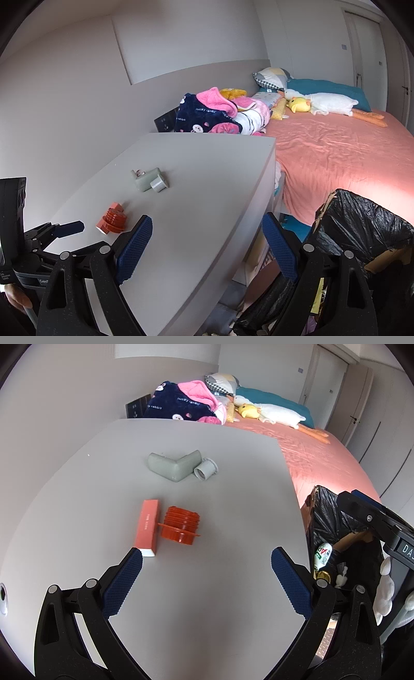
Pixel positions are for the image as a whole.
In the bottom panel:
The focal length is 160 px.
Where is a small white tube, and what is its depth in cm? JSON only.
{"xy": [206, 470], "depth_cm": 22.7}
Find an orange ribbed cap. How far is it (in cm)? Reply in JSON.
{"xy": [181, 529], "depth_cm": 15.0}
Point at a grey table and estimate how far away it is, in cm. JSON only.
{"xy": [233, 602], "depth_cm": 14.0}
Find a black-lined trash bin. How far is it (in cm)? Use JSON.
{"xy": [334, 530], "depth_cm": 46.7}
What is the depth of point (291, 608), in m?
0.136
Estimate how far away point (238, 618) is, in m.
0.130
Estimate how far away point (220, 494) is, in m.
0.230
